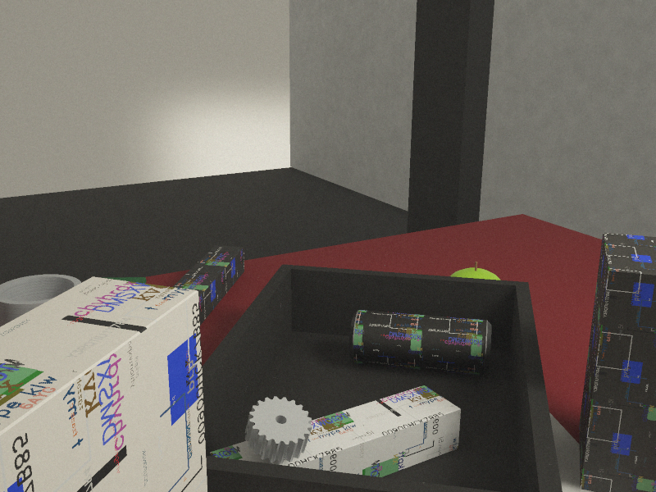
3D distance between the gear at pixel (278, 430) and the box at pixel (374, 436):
79mm.
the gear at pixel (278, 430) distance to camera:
523mm.
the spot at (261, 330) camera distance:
708mm.
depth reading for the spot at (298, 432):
526mm.
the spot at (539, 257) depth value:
1097mm.
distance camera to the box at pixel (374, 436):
560mm.
